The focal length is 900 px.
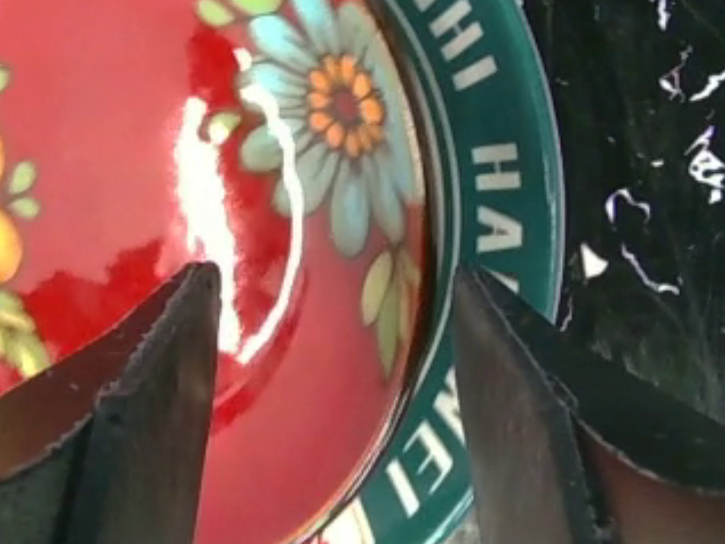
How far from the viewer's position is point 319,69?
0.155 meters

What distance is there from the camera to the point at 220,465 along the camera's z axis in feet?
0.584

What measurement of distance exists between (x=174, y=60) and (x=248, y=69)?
0.057 feet

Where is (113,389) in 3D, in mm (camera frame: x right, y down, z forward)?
(-26, 12, 93)

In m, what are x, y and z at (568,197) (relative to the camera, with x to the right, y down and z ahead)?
(0.042, -0.015, 0.183)

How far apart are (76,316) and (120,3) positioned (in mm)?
68

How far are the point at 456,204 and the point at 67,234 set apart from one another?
0.274 ft

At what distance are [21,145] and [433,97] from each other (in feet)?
0.295

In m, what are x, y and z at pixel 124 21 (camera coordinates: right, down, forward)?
(-0.048, -0.050, 0.175)

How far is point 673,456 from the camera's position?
7.5 cm

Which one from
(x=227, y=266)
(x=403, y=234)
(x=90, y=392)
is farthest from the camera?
(x=227, y=266)

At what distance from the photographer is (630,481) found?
6.5 cm

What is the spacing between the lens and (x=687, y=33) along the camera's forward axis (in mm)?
169

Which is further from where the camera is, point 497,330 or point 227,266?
point 227,266

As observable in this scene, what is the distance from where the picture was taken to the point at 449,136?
6.90 inches

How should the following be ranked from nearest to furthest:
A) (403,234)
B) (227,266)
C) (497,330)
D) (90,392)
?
(90,392)
(497,330)
(403,234)
(227,266)

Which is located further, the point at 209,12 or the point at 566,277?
the point at 566,277

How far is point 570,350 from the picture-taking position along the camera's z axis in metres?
0.107

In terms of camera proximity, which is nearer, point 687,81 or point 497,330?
point 497,330

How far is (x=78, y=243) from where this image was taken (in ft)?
0.625

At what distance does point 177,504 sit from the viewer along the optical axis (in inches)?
4.49

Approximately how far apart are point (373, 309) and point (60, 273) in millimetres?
76

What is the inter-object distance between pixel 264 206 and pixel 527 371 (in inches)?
3.26
